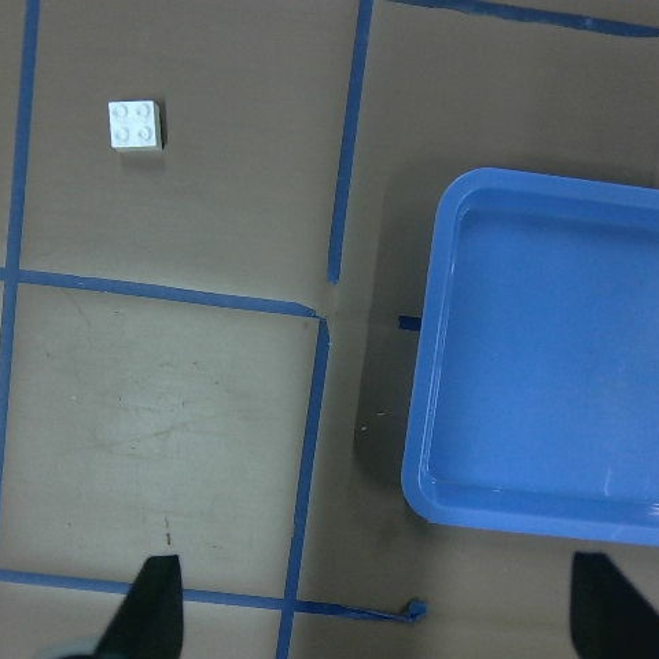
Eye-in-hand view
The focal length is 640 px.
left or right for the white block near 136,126 left
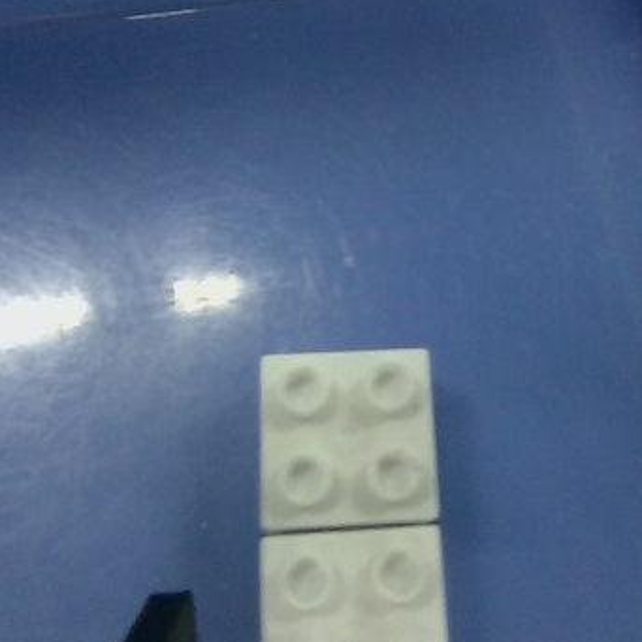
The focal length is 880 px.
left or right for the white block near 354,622 left
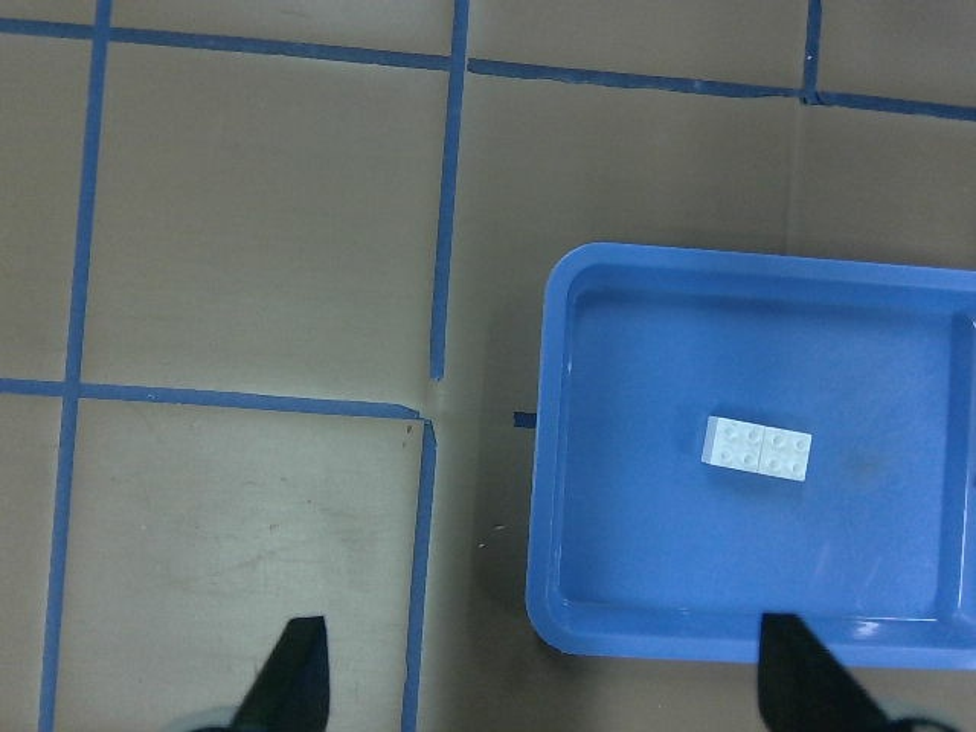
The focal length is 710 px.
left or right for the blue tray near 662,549 right
